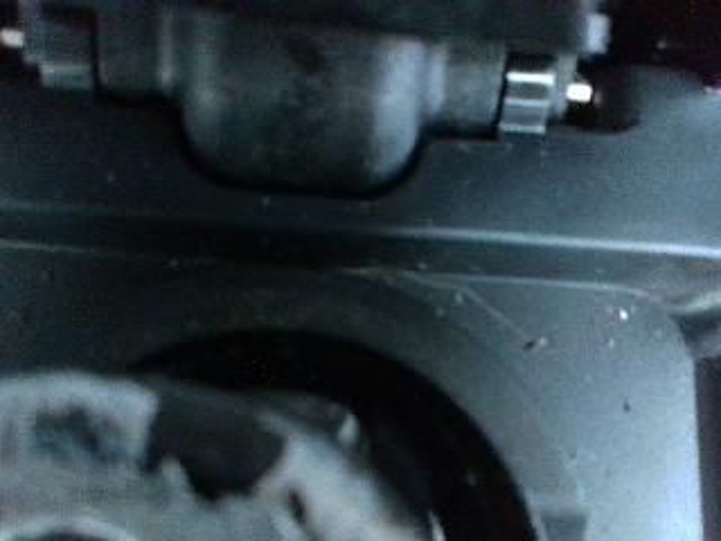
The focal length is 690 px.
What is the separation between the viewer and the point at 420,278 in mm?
73

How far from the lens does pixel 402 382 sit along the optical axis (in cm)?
6.6

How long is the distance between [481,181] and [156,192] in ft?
0.10

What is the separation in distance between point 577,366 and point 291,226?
3.3 cm

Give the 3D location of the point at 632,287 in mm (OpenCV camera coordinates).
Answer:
(28, 2, 75)

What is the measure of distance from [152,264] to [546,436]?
4.2cm

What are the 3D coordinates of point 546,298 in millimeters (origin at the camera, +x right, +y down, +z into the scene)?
(19, 3, 74)

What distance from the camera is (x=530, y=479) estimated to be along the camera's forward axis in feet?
0.20

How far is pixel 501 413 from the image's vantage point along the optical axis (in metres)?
0.06

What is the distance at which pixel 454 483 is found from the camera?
0.07 m

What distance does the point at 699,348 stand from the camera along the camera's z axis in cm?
7.4

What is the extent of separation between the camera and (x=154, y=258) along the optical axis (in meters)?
0.07

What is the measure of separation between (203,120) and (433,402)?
0.03 m

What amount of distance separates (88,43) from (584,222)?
49 millimetres

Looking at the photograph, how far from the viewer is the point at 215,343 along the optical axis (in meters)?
0.06

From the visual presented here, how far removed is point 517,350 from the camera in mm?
72

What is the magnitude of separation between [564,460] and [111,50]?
5.5 cm

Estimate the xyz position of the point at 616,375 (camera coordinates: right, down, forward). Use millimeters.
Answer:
(26, 11, 73)
